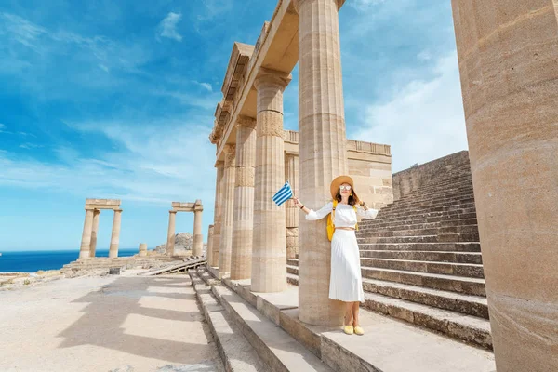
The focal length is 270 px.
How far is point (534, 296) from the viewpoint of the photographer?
1458 mm

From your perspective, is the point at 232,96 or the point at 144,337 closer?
the point at 144,337

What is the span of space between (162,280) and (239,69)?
12637 mm

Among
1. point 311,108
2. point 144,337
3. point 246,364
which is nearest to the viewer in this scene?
point 246,364

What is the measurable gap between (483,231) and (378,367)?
1.62 meters

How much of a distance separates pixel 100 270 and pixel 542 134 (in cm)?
2944

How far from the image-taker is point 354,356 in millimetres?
2840

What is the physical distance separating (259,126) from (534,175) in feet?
24.2

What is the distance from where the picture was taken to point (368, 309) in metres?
4.78

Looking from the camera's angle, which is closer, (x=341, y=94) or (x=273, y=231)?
(x=341, y=94)

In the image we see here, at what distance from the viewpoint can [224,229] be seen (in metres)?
12.9

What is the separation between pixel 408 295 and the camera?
180 inches

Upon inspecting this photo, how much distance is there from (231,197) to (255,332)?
8762 millimetres

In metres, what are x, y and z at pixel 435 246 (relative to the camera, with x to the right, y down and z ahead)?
(3.44, 1.34, 5.98)

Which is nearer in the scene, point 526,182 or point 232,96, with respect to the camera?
point 526,182

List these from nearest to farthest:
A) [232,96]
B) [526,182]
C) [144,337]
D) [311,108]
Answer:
1. [526,182]
2. [311,108]
3. [144,337]
4. [232,96]

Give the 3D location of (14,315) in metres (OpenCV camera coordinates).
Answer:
(-7.51, 3.68, 7.74)

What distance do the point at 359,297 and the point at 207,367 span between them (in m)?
2.80

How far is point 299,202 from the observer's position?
4.16 metres

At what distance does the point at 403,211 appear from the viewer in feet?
36.0

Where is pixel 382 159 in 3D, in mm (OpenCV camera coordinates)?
(6244, -1596, 16422)

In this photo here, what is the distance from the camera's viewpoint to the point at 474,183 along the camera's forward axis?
1910 millimetres

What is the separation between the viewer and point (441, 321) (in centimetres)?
347
